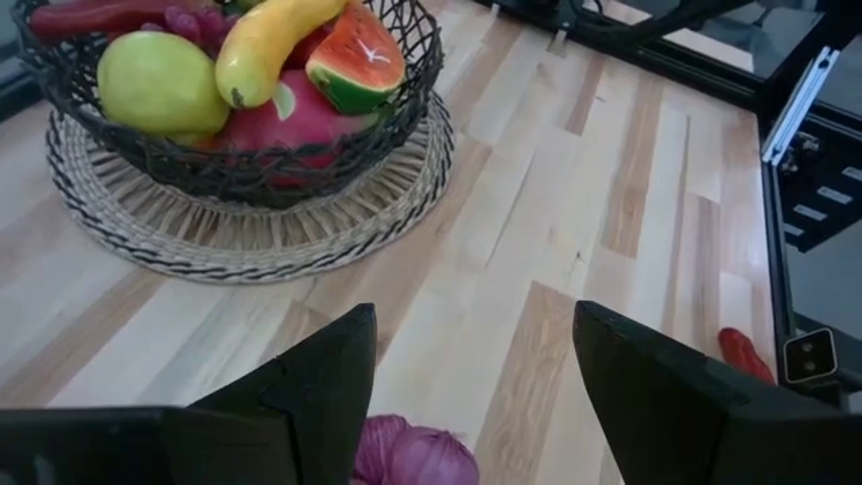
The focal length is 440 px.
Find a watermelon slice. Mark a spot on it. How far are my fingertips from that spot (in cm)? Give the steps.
Where the fingertips would meet: pixel (475, 323), depth ~ 11.0 cm
Watermelon slice: pixel (354, 68), depth ~ 33.7 cm
Forward = object depth - fingertip depth = 33.7 - 11.0 = 22.7 cm
Right of the fingertips ~ -7.2 cm
Down from the fingertips ~ -15.8 cm
Distance = sqrt(forward**2 + right**2 + down**2) = sqrt(22.7**2 + (-7.2)**2 + (-15.8)**2) = 28.6 cm
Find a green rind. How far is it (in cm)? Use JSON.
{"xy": [354, 99], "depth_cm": 33.8}
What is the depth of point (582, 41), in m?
0.653
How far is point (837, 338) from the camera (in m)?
0.351
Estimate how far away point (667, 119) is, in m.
0.582
